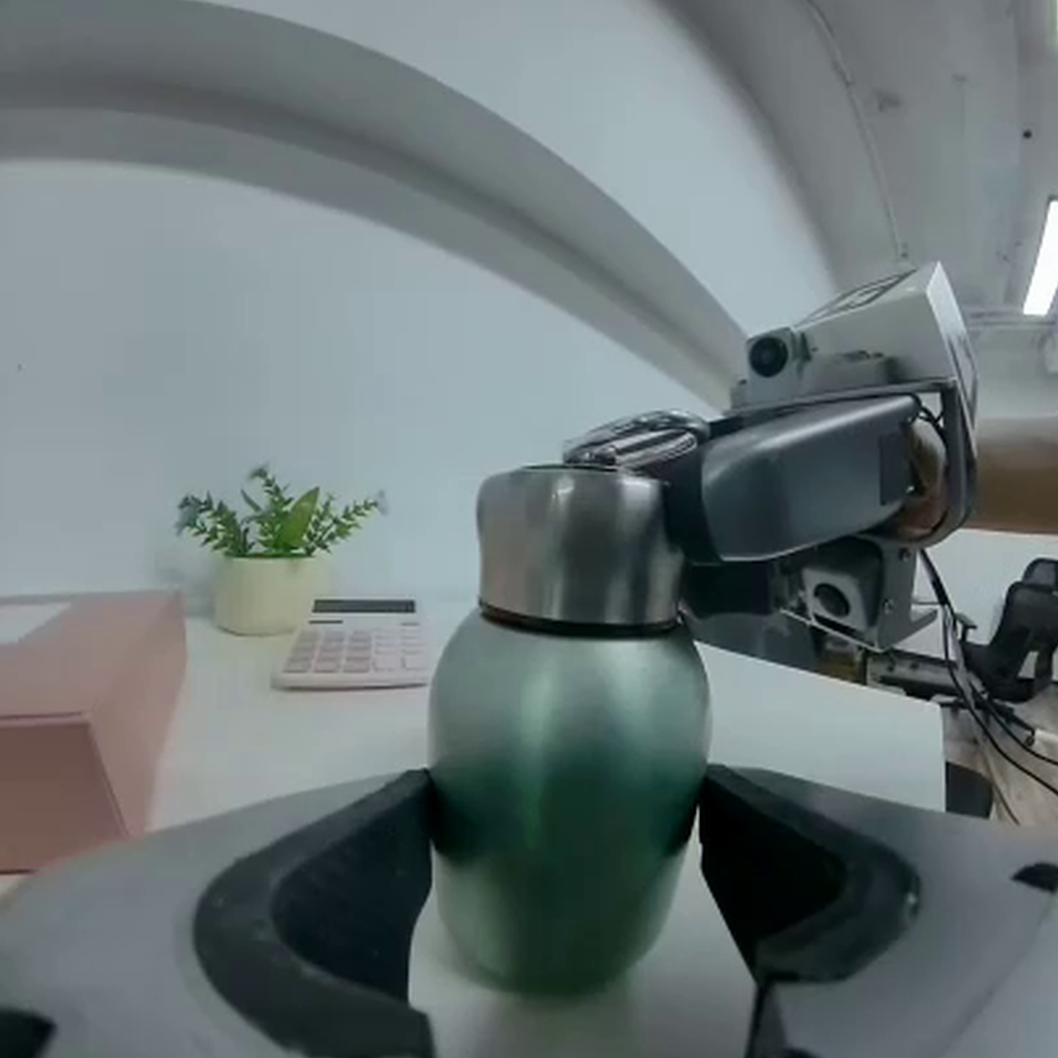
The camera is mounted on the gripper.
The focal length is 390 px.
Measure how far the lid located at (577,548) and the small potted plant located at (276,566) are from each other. ~41.4 centimetres
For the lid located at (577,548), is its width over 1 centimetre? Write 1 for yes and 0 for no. 1
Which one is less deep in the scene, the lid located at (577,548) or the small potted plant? the lid
